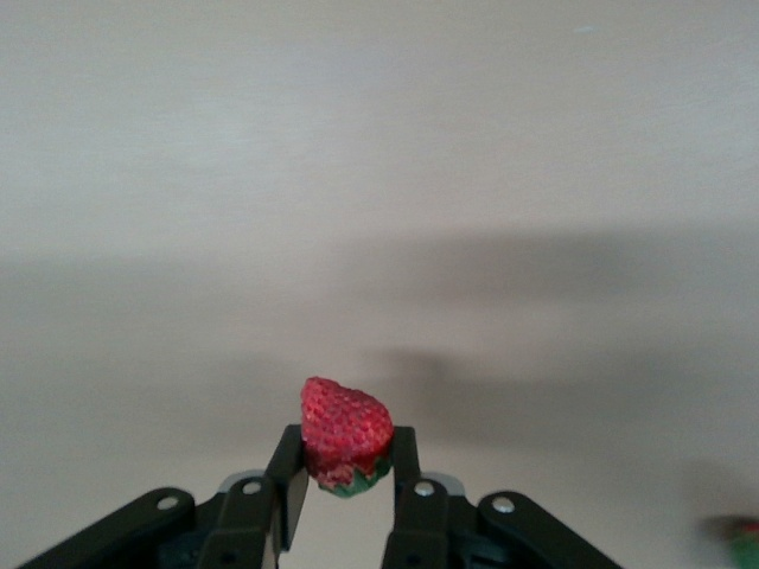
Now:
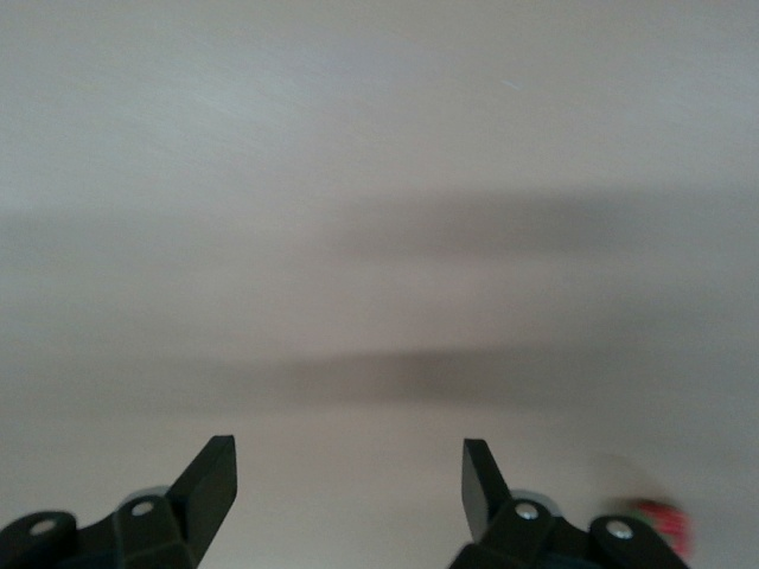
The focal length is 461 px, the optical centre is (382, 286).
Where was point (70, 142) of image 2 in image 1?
[92, 114]
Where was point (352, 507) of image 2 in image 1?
hidden
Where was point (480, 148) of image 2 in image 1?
[544, 104]
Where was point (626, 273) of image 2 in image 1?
[717, 244]
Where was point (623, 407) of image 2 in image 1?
[716, 405]
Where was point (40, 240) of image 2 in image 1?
[58, 222]
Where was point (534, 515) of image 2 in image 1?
on the gripper
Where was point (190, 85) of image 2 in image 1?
[221, 47]
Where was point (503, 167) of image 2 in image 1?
[570, 125]
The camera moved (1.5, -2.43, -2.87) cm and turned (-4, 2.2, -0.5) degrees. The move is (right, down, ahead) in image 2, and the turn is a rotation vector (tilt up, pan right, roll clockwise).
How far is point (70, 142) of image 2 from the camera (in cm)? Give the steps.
Match in image 1: (92, 114)
Lens distortion: small
Corrected for the turn = (92, 114) rotated by (4, -2.2, 0.5) degrees = (59, 68)
Parallax in y = 68 - 142 = -74 px
Pixels from centre = 68 - 286 = -218 px
Depth = (focal length · move down - pixels from centre · move ahead) / parallax = (461 · (-2.43) - (-218) · (-2.87)) / (-74) = (-1120.23 - 625.66) / (-74) = -1745.89 / (-74) = 23.6 cm
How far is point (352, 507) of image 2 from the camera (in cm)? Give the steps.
Match in image 1: hidden, so can't triangulate
Estimated depth ≈ 27.7 cm
